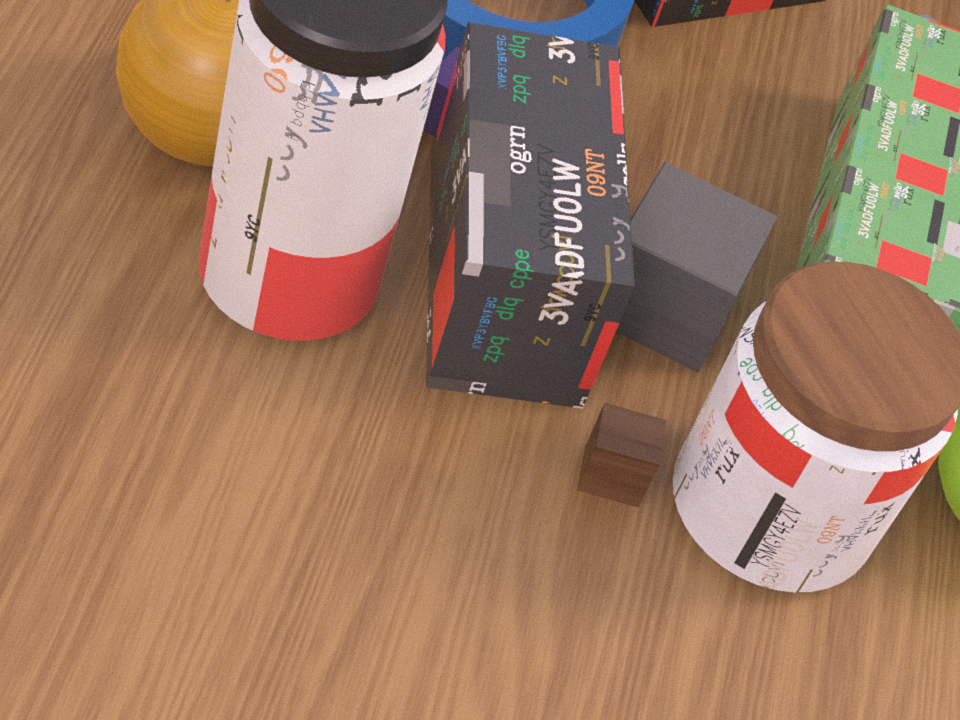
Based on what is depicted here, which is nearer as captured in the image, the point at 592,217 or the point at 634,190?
the point at 592,217

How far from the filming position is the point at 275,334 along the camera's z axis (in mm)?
715

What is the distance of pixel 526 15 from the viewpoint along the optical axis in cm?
86.7

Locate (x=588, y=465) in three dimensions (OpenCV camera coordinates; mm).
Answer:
(39, 38, 698)

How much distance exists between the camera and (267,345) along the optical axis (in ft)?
2.37

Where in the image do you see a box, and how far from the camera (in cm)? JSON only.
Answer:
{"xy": [528, 218], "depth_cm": 68.7}

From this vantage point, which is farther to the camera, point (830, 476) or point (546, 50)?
point (546, 50)

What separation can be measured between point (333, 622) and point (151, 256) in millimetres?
168

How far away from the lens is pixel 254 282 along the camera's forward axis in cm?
69.7

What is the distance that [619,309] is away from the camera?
689 millimetres

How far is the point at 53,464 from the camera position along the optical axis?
0.67 m

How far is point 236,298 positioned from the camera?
0.71 metres

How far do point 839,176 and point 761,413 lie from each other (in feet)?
0.55

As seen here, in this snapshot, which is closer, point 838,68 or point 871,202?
point 871,202

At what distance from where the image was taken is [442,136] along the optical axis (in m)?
0.77

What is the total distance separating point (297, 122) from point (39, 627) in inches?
7.21

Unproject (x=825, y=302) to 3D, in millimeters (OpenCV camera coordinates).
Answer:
(116, -19, 653)

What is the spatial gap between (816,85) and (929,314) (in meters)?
0.25
